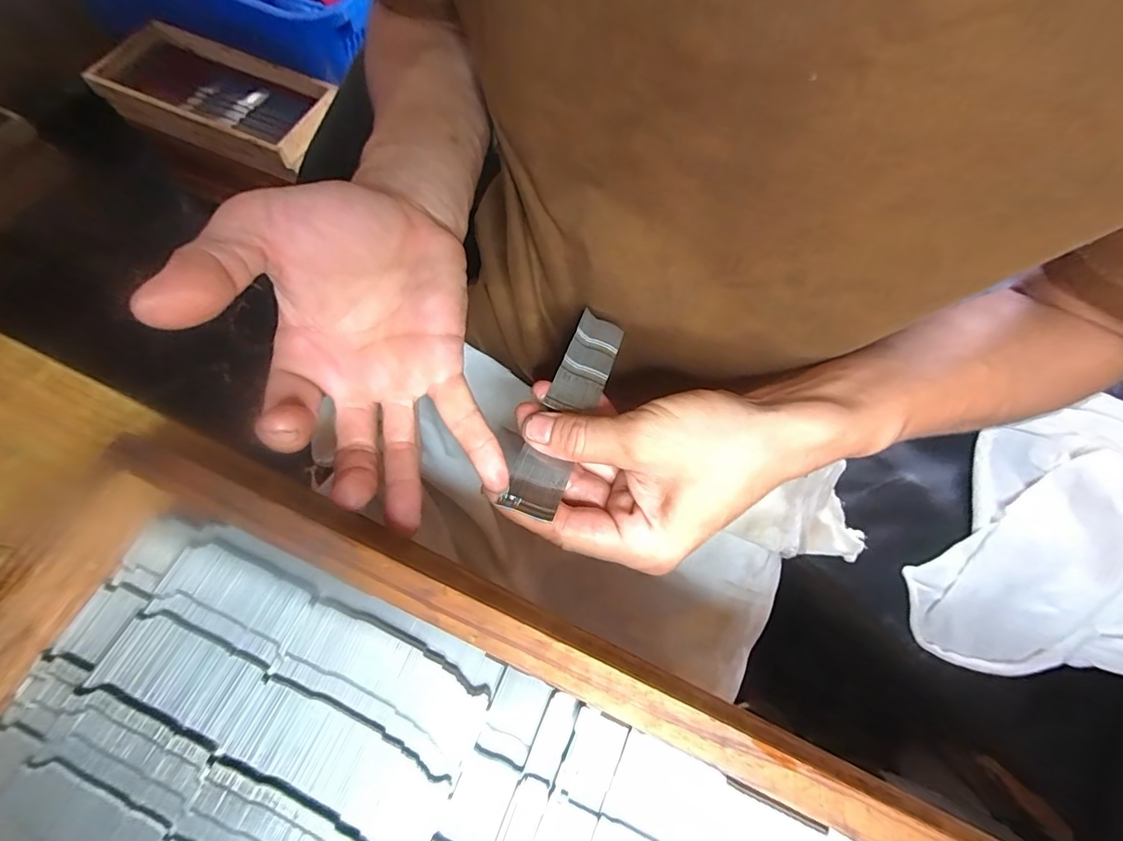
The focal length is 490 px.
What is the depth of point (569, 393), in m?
0.263
